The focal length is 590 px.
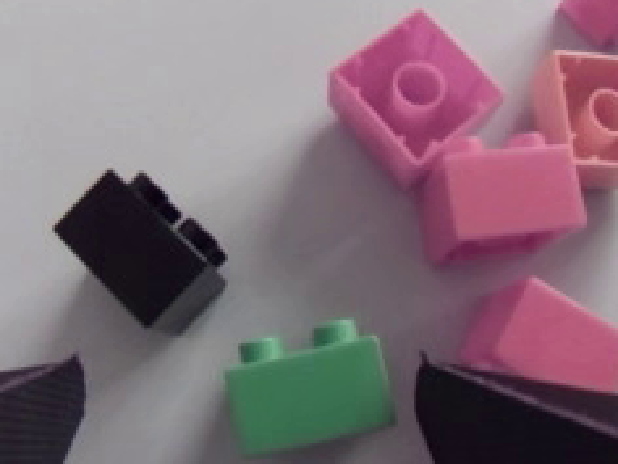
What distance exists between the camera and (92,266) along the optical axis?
0.394 feet

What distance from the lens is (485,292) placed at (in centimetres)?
15.0

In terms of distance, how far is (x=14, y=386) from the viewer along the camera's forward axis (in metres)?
0.073

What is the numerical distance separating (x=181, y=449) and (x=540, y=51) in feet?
0.500

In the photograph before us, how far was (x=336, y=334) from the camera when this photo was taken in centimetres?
12.0

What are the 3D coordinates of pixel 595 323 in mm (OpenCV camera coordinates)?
(62, 20, 117)

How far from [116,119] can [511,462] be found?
0.443ft

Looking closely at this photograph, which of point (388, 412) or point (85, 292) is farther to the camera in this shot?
point (85, 292)

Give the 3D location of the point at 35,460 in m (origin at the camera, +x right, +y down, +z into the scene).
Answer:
(-0.041, 0.035, 0.079)

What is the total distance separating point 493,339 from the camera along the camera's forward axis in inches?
4.83

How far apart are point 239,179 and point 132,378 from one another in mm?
60

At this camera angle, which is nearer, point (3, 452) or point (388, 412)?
point (3, 452)

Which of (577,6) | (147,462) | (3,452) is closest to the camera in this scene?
(3,452)

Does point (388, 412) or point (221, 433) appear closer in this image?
point (388, 412)

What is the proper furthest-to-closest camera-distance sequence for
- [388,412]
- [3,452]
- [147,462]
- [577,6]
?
[577,6]
[147,462]
[388,412]
[3,452]

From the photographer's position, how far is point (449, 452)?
9.8 cm

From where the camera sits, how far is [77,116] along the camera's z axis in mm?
161

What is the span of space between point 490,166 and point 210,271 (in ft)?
0.213

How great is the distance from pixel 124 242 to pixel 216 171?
4.3cm

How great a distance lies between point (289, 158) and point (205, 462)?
83mm

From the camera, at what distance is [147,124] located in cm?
16.0

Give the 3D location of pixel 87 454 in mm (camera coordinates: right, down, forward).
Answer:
(-57, 59, 140)

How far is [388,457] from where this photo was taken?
14.1 centimetres
